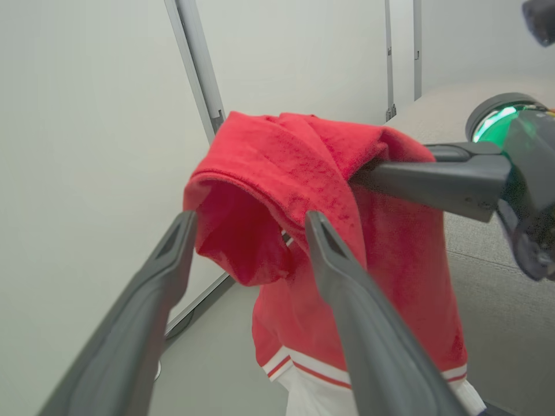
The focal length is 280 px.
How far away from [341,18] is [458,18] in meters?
0.46

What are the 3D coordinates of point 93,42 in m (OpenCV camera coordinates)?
(-0.318, -0.288, 0.450)

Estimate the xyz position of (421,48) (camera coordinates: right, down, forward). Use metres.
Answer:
(0.628, -0.696, 1.223)

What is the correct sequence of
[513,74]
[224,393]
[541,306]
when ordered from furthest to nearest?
[513,74]
[224,393]
[541,306]

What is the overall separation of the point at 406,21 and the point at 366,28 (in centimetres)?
22.1

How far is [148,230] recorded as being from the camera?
23.56 inches

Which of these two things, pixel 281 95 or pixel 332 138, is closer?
pixel 332 138

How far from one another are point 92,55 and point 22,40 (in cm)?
10.2

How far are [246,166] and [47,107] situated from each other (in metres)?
0.50

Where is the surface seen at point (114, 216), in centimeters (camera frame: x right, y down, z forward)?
(-32.3, 1.7, 53.6)

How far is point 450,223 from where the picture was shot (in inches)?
14.91

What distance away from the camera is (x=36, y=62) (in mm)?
396

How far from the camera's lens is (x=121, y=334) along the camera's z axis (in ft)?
0.20

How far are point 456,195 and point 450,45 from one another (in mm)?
1347

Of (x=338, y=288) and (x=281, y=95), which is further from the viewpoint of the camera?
(x=281, y=95)

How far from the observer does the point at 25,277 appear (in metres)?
0.44

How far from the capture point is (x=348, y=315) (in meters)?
0.07

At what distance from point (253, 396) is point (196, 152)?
1.778 ft

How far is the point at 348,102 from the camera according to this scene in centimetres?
115.8

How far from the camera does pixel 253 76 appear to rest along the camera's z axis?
74.6cm

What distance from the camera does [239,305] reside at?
0.79 m

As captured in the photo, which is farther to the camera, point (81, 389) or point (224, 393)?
point (224, 393)

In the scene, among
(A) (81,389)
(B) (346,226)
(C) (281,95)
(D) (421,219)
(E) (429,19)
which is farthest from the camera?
(E) (429,19)
